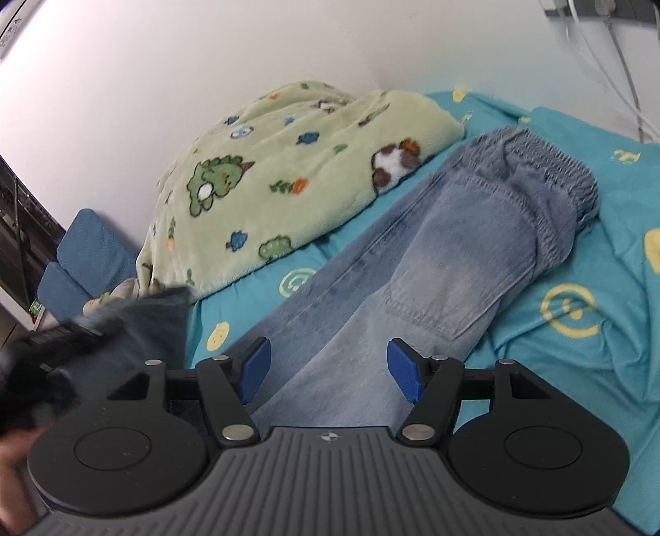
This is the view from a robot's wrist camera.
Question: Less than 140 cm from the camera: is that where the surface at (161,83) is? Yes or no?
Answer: yes

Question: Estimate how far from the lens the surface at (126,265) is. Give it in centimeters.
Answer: Its depth is about 111.6 cm.

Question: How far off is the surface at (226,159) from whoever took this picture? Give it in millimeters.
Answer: I'd estimate 687 mm.

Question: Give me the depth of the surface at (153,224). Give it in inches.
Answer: Around 33.2 in.

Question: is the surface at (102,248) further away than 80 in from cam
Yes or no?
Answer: no

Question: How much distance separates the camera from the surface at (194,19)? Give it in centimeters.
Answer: Close to 79.0 cm.

